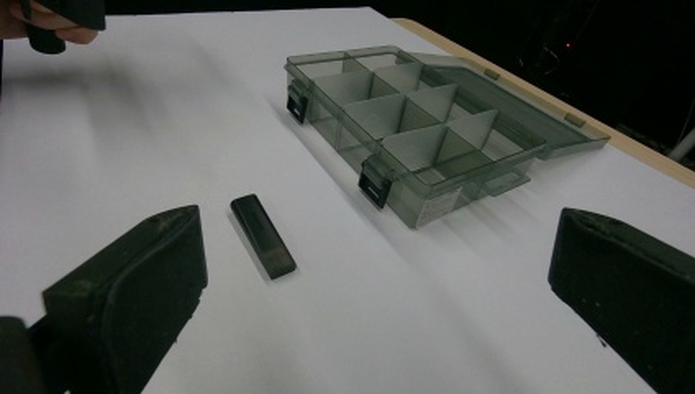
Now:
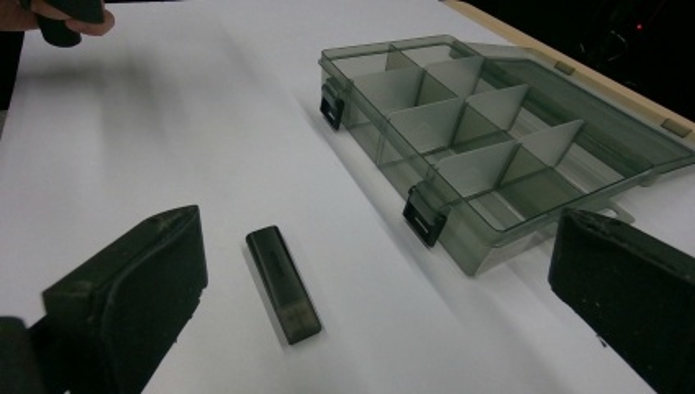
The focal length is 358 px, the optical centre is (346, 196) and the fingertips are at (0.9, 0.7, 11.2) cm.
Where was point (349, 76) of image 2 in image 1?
[311, 77]
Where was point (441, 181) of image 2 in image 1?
[387, 154]
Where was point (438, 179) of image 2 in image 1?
[384, 153]
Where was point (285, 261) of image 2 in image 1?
[264, 220]
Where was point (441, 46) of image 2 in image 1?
[388, 55]
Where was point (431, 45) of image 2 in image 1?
[380, 54]
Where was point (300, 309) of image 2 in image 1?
[278, 253]
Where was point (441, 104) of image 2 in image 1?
[387, 98]
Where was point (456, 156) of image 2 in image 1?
[397, 135]
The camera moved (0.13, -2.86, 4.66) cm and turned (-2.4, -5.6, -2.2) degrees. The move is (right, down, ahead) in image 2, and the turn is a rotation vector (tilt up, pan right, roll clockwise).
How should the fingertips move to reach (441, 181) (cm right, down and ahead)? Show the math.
Same point in image 1: (387, 154)
Lens distortion: small
Without the rotation = (387, 154) rotated by (2.4, 5.6, 2.2) degrees = (425, 140)
Parallax in y = 140 - 181 = -41 px
Pixels from centre = 140 - 196 = -56 px
Depth = (focal length * move down - pixels from centre * move ahead) / parallax = (358 * (-2.86) - (-56) * 4.66) / (-41) = (-1023.88 - (-260.96)) / (-41) = -762.92 / (-41) = 18.6 cm
Right of the camera = (x - centre x) * depth / focal length = (441 - 346) * 18.6 / 358 = 4.9 cm
Down from the camera = (y - centre y) * depth / focal length = (181 - 196) * 18.6 / 358 = -0.8 cm
From the fingertips = (right, down, depth) - fingertips = (4.9, -0.8, 18.6) - (0.9, 0.7, 11.2) = (4.0, -1.5, 7.4) cm
Between the fingers? no
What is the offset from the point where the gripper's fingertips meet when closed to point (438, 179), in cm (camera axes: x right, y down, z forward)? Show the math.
Same point in image 1: (384, 153)
Lens distortion: small
Without the rotation = (384, 153) rotated by (2.4, 5.6, 2.2) degrees = (422, 139)
Parallax in y = 139 - 179 = -40 px
Pixels from centre = 139 - 196 = -57 px
Depth = (focal length * move down - pixels from centre * move ahead) / parallax = (358 * (-2.86) - (-57) * 4.66) / (-40) = (-1023.88 - (-265.62)) / (-40) = -758.26 / (-40) = 19.0 cm
Right of the camera = (x - centre x) * depth / focal length = (438 - 346) * 19.0 / 358 = 4.9 cm
Down from the camera = (y - centre y) * depth / focal length = (179 - 196) * 19.0 / 358 = -0.9 cm
From the fingertips = (right, down, depth) - fingertips = (4.9, -0.9, 19.0) - (0.9, 0.7, 11.2) = (4.0, -1.6, 7.8) cm
Between the fingers? no
